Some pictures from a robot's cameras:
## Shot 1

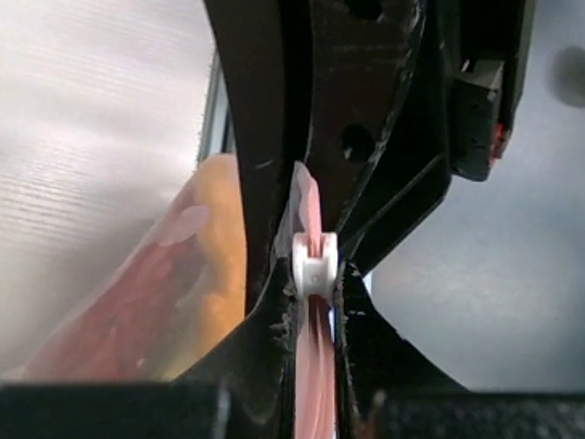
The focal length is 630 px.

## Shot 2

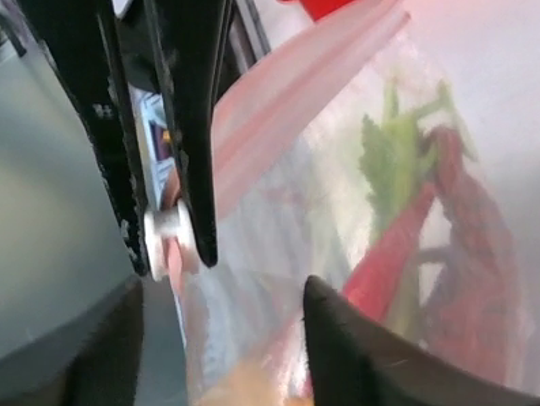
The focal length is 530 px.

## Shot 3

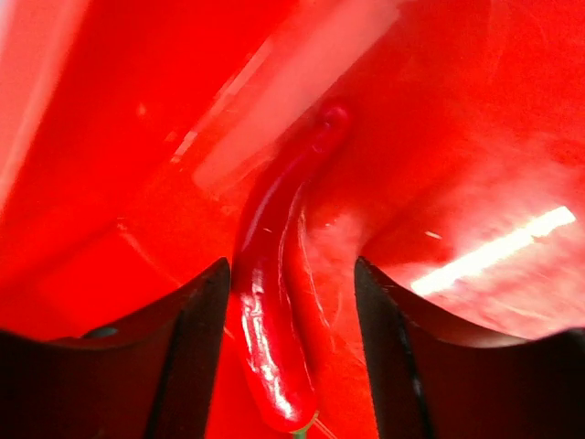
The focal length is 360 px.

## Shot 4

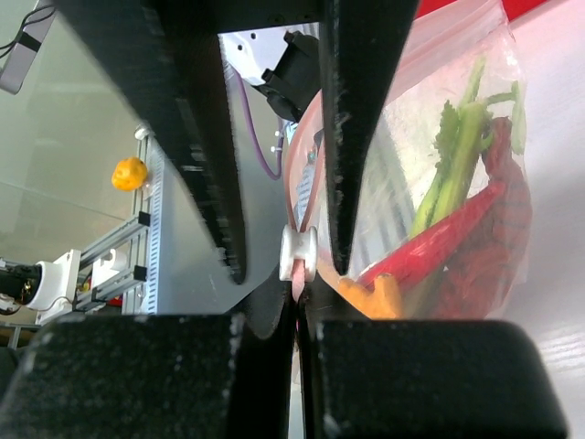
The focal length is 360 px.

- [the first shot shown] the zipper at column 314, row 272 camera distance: 0.132 m
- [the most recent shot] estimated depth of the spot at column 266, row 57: 0.388 m
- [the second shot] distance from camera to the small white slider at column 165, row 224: 0.128 m
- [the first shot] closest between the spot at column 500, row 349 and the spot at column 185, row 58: The spot at column 185, row 58
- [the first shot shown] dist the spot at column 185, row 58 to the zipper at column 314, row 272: 0.385 m
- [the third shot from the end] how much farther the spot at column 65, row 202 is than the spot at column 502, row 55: 0.149 m
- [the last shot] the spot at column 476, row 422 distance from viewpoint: 0.028 m
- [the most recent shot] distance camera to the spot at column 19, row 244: 1.111 m
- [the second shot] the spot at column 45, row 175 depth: 0.597 m
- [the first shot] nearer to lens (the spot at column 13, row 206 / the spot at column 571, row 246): The spot at column 13, row 206
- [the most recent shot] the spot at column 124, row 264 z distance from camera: 0.722 m
